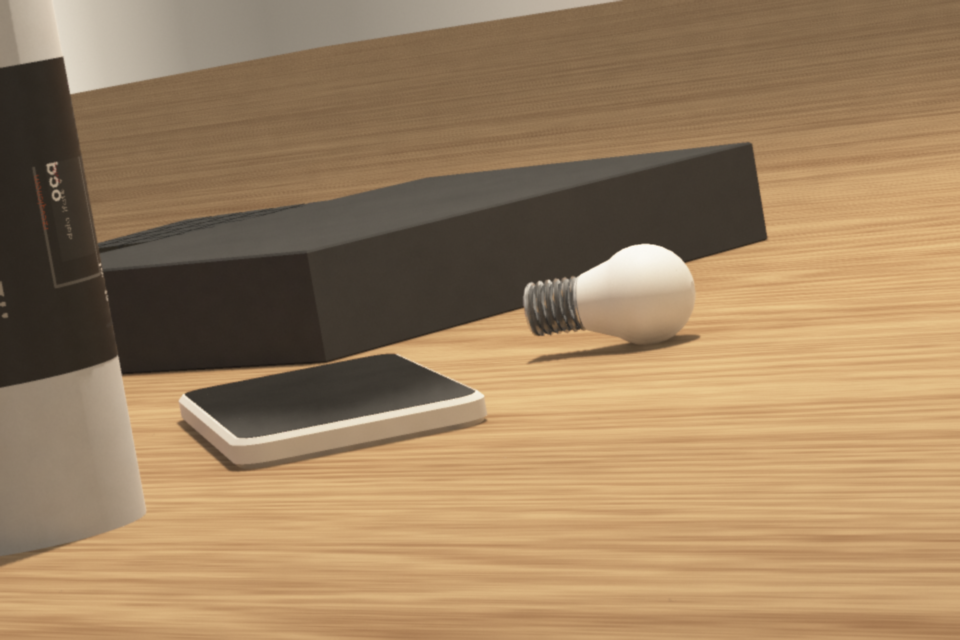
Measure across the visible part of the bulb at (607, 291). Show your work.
Physical size: about 5.3 cm
Edge pixels: (527, 285), (694, 298)
Apparent size = sqrt((694 - 527)^2 + (298 - 285)^2) = 168 px
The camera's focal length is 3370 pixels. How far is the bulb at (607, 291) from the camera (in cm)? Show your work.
Distance = focal length * physical size / apparent size = 3370 * 5.3 / 168 = 106.3 cm
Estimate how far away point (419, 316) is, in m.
1.137
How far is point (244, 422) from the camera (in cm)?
91.9
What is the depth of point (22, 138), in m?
0.806
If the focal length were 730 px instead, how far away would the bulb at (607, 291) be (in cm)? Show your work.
Distance = focal length * physical size / apparent size = 730 * 5.3 / 168 = 23.0 cm
